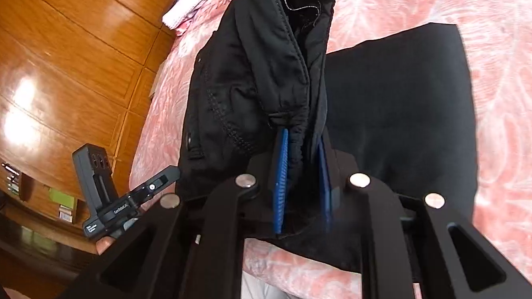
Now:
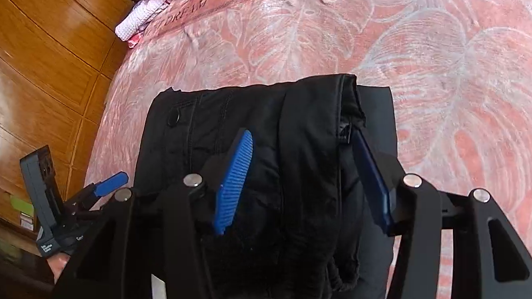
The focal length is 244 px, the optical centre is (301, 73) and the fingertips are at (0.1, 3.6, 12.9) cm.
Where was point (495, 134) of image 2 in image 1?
out of view
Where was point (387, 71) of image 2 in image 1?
[452, 21]
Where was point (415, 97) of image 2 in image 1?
[480, 42]
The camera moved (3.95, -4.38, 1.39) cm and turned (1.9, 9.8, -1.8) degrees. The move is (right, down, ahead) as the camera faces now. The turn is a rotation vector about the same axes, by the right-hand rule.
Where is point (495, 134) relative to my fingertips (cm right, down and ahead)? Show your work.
In image 1: out of view, so can't triangulate
Depth ≈ 16.0 cm
Right of the camera ≈ 17.1 cm
Down from the camera ≈ 5.4 cm
From the fingertips = (right, down, depth) − fingertips = (17.1, 5.4, 16.0) − (0.1, 3.6, 12.9) = (17.0, 1.8, 3.1) cm
Between the fingers? no
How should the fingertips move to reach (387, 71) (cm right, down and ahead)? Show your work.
In image 1: (452, 21)
Lens distortion: too large to triangulate
Depth ≈ 25.1 cm
Right of the camera ≈ 9.1 cm
Down from the camera ≈ -0.2 cm
From the fingertips = (right, down, depth) − fingertips = (9.1, -0.2, 25.1) − (0.1, 3.6, 12.9) = (9.0, -3.8, 12.2) cm
Between the fingers? no
